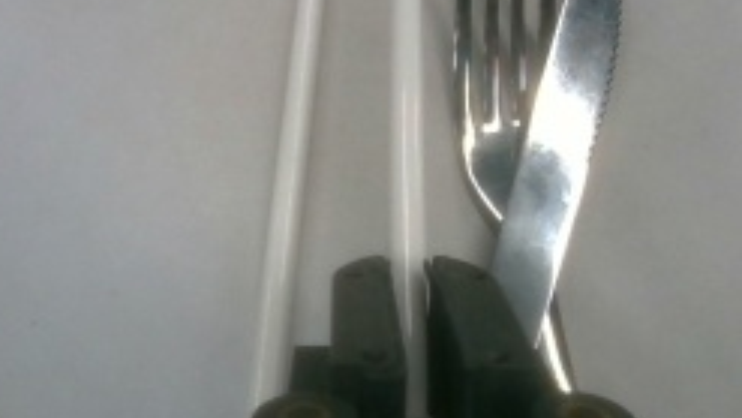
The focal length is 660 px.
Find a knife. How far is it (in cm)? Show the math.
Position in the image: (569, 100)
Opposite edges: (533, 117), (597, 134)
Size in the image = √((597 − 533)² + (134 − 117)²) = 66 px
Real size ≈ 1.4 cm
Depth = focal length × real size ÷ size in the image = 660 × 1.4 ÷ 66 = 14.0 cm
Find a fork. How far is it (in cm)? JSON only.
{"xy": [500, 67], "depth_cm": 14.7}
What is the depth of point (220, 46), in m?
0.15
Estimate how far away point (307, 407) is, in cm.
7.3
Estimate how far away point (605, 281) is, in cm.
14.6
